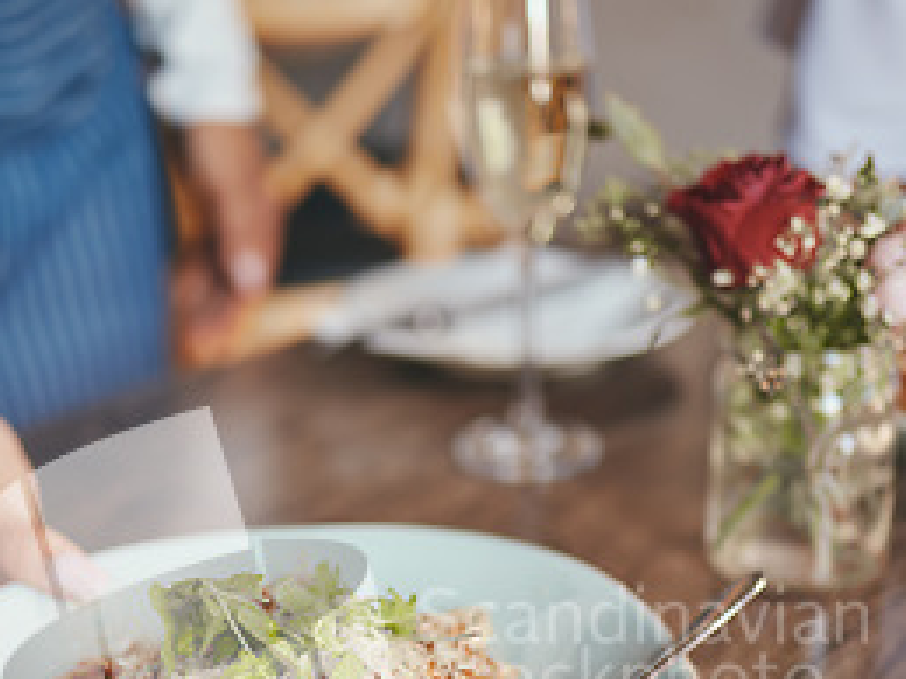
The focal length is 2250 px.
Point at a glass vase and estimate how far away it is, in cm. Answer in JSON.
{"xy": [802, 463], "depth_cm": 83.4}
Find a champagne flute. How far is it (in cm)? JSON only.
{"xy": [526, 162], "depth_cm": 98.7}
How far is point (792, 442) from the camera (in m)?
0.831
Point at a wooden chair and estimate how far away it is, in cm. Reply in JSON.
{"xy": [383, 68], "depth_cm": 205.4}
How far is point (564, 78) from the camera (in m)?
0.976
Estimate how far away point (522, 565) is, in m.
0.786
